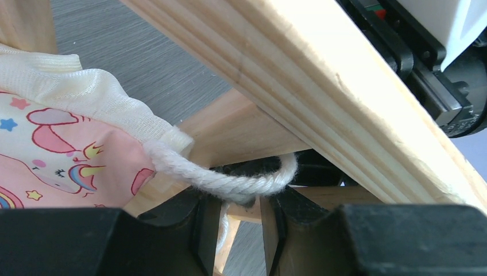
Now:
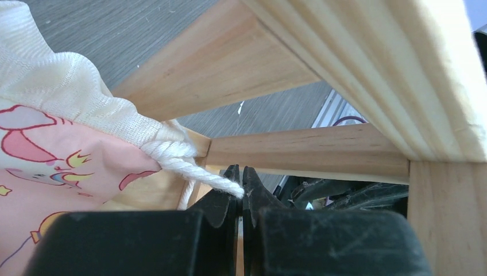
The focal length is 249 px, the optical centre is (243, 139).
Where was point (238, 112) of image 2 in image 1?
hidden
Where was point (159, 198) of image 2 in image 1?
hidden
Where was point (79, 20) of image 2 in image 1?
[139, 84]
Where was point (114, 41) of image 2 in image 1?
[164, 100]
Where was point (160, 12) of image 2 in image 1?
[204, 76]
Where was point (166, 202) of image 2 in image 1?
hidden
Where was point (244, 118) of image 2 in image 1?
hidden
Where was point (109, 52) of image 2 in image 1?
[159, 108]
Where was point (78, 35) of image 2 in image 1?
[136, 95]
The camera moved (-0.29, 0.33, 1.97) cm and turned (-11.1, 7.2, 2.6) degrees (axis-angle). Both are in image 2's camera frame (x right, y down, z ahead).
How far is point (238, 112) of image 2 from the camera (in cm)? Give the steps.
In image 1: hidden, so can't triangulate
Estimated depth: about 39.8 cm
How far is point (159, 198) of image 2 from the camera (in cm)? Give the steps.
In image 1: hidden, so can't triangulate
Estimated depth: about 20.4 cm
